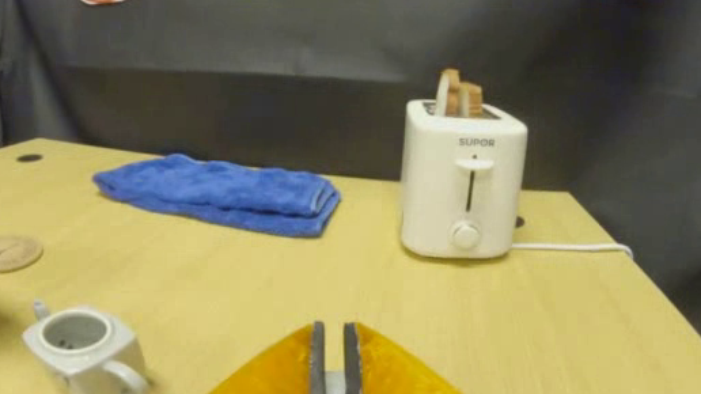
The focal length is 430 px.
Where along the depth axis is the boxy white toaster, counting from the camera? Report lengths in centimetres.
Looks like 40.8 cm.
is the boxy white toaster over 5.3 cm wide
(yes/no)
yes
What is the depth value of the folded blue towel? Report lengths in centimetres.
54.9 cm.
